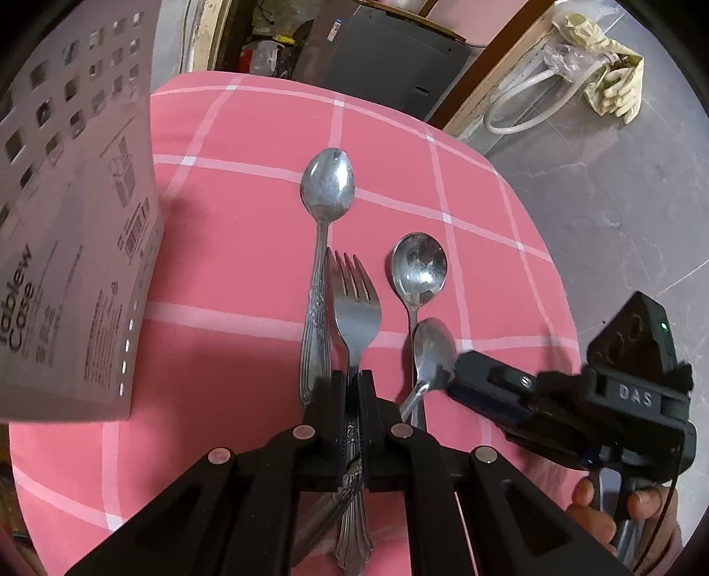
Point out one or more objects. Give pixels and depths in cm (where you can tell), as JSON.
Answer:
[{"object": "fork", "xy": [356, 306], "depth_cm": 13.2}, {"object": "pink checked worktop", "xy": [248, 248], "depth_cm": 13.7}, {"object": "long spoon", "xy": [327, 186], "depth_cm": 15.4}, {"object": "printed cardboard box", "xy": [67, 248]}, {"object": "round-bowled spoon", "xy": [419, 268], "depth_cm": 15.9}]

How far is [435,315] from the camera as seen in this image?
6.74 inches

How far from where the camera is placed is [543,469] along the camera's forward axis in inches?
6.08

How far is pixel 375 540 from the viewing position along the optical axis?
98 mm

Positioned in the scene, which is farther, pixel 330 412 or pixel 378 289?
pixel 378 289

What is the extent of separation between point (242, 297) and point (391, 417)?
3.49 inches

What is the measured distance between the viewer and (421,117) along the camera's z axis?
0.935 metres

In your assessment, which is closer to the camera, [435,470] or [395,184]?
[435,470]

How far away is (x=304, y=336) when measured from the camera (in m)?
0.132

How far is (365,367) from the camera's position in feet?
0.456

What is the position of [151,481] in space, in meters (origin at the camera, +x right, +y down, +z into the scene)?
(-0.086, 0.075, 0.076)

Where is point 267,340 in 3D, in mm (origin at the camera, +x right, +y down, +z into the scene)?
(-39, 15, 125)

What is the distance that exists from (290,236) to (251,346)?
0.067m

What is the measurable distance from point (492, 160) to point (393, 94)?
0.483m

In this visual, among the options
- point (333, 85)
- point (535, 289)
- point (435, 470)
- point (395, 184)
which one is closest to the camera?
point (435, 470)

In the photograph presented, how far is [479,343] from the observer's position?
177mm

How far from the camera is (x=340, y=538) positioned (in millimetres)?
87

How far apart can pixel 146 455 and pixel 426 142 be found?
1.062 ft
